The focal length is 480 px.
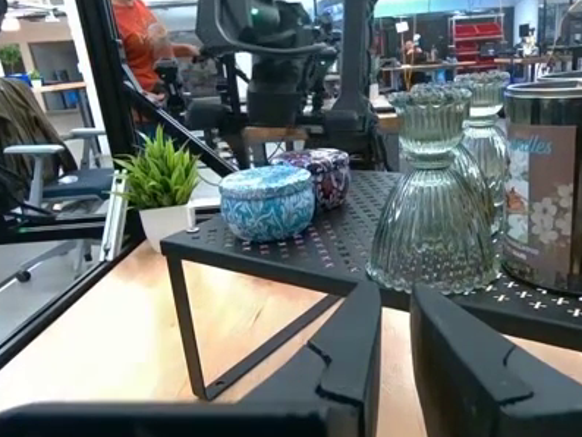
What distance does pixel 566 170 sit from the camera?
7.22 inches

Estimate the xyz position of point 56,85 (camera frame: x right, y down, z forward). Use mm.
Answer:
(-1781, -1019, 3939)

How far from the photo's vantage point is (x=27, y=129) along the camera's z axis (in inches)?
112.15

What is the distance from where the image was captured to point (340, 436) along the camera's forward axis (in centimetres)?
4.6

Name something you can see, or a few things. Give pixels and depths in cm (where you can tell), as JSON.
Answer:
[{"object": "purple holder", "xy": [321, 173], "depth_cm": 34.1}, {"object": "blue holder", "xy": [267, 201], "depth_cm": 30.1}, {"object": "ribbed glass holders", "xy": [433, 198]}]

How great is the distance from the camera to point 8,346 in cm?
50.1

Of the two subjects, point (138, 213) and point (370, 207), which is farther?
point (138, 213)

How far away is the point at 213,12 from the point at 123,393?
1.190 feet

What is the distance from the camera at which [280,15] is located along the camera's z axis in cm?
51.6

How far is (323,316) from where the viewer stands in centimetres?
47.9

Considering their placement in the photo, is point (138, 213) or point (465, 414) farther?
point (138, 213)

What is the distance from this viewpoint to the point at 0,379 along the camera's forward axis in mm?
457

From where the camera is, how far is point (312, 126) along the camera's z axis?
0.554 m

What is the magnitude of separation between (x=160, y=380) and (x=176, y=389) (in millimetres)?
24

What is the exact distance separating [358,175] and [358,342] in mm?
371

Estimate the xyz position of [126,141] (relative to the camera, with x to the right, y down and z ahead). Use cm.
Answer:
(-24.1, -11.5, 75.2)

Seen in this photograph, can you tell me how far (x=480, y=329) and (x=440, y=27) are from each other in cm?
385.7

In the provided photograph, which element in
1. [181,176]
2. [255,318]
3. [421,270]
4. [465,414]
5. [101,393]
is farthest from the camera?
[181,176]
